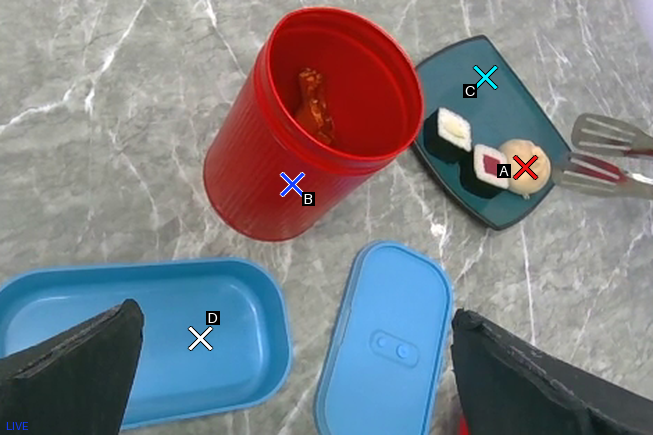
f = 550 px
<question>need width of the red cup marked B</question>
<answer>Roughly 101 mm</answer>
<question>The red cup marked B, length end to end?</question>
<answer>Roughly 180 mm</answer>
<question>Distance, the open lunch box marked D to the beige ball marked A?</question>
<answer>Roughly 354 mm</answer>
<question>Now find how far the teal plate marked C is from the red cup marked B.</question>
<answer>Roughly 345 mm</answer>
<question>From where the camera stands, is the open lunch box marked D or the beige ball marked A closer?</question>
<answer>The open lunch box</answer>
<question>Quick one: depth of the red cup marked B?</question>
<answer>Roughly 346 mm</answer>
